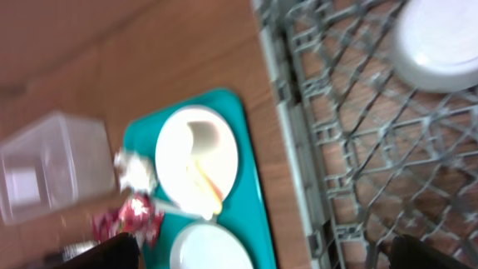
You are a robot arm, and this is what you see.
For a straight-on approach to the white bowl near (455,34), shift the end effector 7.0 inches right and 2.5 inches up.
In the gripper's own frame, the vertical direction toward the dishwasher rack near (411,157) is down.
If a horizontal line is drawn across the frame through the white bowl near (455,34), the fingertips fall below it.
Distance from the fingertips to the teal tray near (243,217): 15.1 inches.
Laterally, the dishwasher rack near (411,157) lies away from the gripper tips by 7.5 inches right.
